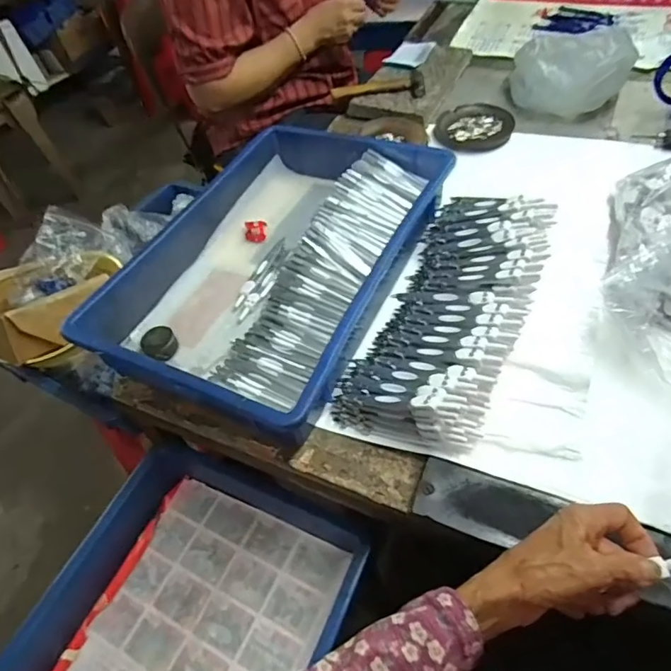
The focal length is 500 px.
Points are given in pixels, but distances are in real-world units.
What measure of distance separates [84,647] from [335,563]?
11.32 inches

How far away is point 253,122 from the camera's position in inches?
42.15

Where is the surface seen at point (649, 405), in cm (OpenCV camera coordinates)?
(28.6, 6.4, 45.6)

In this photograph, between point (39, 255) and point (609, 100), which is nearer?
point (39, 255)

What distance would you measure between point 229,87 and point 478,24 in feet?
1.940

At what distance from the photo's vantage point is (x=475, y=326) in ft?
1.569

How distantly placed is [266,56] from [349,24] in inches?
7.03

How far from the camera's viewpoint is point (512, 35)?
105.9 cm

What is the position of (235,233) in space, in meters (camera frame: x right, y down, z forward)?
(-0.139, -0.141, 0.693)

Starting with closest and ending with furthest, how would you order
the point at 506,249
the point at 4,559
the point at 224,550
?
the point at 506,249 < the point at 224,550 < the point at 4,559

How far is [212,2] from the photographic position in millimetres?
860

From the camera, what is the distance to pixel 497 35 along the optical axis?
3.506 ft

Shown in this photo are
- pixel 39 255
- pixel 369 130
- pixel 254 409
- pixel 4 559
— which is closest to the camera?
pixel 254 409

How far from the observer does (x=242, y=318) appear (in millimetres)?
585

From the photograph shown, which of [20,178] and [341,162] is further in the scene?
[20,178]

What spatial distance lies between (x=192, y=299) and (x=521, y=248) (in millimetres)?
386

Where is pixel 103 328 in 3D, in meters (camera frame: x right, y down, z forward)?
(-0.256, -0.008, 0.553)

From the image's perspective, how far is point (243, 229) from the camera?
69.7cm

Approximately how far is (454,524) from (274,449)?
6.90 inches

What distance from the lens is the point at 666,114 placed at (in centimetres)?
81.8

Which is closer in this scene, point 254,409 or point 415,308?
point 254,409

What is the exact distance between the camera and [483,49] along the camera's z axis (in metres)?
1.026

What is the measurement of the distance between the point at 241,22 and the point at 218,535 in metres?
0.884
